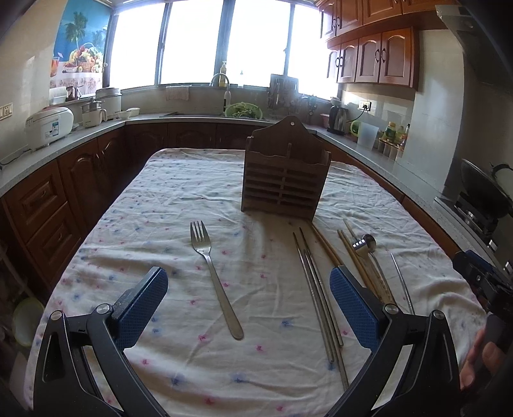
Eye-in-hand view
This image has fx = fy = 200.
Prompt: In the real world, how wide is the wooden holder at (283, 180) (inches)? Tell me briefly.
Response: The width of the wooden holder at (283, 180) is 6 in.

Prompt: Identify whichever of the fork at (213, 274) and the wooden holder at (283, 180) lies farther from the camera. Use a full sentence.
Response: Looking at the fork at (213, 274) and the wooden holder at (283, 180), the one further back is the wooden holder.

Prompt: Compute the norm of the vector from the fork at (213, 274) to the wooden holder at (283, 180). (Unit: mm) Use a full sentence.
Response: In the real scene, the fork at (213, 274) and the wooden holder at (283, 180) are separated by 197 mm, point to point.

